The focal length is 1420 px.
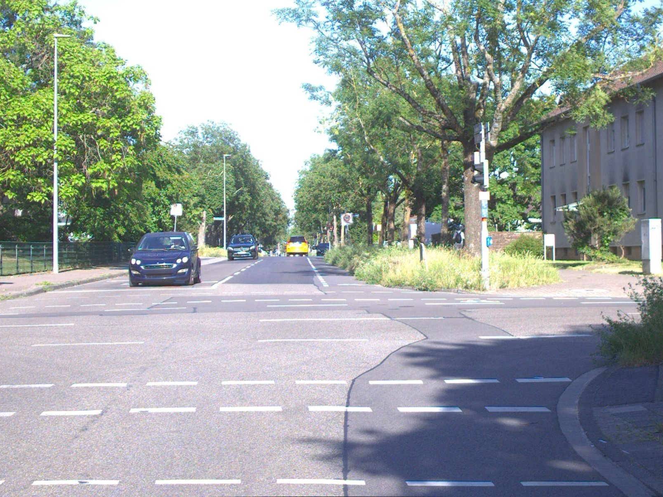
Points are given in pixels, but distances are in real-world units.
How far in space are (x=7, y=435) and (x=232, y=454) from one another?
188 centimetres

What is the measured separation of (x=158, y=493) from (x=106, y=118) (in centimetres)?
4613

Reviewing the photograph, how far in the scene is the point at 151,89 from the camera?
53.0 meters

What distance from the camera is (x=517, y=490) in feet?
27.1

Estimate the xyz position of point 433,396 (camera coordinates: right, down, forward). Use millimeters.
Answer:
(894, 1288, 12491)

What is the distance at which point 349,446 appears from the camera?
9.65 metres

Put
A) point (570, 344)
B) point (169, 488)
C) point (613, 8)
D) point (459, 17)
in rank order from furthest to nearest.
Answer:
point (459, 17) > point (613, 8) > point (570, 344) > point (169, 488)

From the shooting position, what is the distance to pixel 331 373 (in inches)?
563

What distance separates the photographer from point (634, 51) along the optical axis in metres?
37.7

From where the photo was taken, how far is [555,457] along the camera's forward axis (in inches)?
370

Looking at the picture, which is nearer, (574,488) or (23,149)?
(574,488)

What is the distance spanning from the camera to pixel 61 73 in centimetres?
5885

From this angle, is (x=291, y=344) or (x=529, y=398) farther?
(x=291, y=344)

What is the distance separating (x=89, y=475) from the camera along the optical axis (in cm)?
852

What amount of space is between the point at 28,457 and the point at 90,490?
4.22ft

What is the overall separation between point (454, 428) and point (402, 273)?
2612cm

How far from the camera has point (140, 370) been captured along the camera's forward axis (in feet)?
48.7

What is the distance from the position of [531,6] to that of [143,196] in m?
35.5

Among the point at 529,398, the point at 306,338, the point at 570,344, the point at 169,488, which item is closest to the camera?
the point at 169,488

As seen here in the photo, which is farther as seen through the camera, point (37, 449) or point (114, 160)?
point (114, 160)

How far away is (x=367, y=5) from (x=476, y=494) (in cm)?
3317

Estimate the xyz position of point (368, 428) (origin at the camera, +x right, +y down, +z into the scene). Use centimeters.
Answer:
(27, 133, 1055)

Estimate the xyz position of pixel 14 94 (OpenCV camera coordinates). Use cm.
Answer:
(-1181, -570, 5278)
